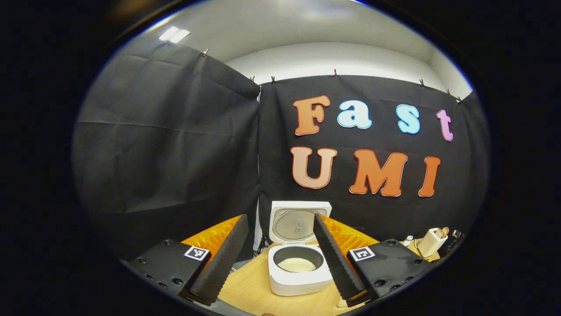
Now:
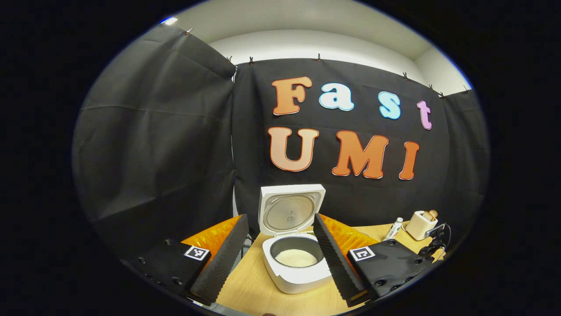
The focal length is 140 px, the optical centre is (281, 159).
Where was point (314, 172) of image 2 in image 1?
[332, 190]
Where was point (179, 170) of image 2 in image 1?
[208, 181]
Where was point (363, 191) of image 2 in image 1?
[380, 209]
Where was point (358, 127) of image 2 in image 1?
[376, 144]
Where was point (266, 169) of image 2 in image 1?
[289, 185]
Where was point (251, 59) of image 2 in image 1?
[273, 79]
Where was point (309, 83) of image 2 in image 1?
[327, 102]
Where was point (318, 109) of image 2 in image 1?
[336, 129]
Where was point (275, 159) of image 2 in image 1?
[296, 176]
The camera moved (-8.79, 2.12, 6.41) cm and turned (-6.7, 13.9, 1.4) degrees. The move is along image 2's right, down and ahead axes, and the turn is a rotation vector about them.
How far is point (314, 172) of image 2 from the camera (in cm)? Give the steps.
Match in image 1: (332, 190)
Lens distortion: too large to triangulate
Depth: about 87.7 cm
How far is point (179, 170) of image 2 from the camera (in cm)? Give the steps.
Match in image 1: (208, 181)
Lens distortion: too large to triangulate
Depth: about 53.3 cm
